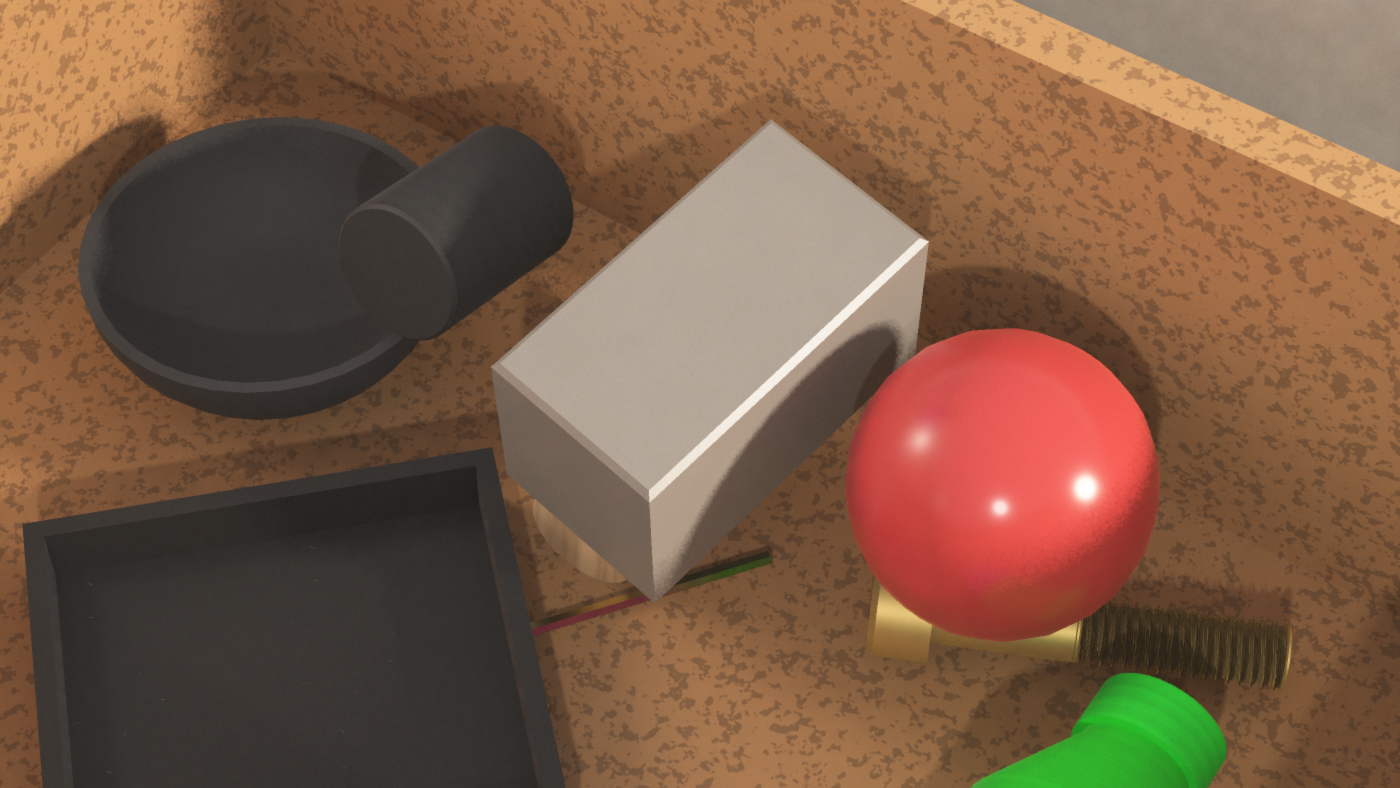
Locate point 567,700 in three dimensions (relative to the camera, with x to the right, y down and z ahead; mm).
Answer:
(-30, 69, 621)

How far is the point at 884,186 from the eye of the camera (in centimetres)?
64.1

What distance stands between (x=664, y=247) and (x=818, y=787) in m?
0.12

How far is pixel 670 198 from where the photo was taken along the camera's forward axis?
0.69 meters

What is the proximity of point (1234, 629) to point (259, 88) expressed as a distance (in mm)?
302

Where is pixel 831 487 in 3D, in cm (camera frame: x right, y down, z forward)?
(3.1, 2.2, 66.0)

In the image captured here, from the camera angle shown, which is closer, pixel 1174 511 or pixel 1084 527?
pixel 1084 527

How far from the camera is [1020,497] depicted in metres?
0.56

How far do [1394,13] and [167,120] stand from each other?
1.127 ft

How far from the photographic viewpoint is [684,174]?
26.89 inches

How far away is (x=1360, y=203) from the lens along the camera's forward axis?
1.836 feet

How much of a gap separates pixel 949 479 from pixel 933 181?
9.6 cm

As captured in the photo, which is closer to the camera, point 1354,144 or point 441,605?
point 441,605

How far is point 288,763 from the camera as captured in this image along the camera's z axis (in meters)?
0.60

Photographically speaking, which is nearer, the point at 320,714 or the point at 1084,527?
the point at 1084,527

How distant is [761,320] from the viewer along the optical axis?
1.912 feet

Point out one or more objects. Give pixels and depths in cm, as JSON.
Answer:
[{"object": "ball", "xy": [1002, 484], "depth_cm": 55.7}, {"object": "bowl", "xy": [242, 268], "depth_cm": 69.7}]

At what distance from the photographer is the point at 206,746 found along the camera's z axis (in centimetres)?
60.5
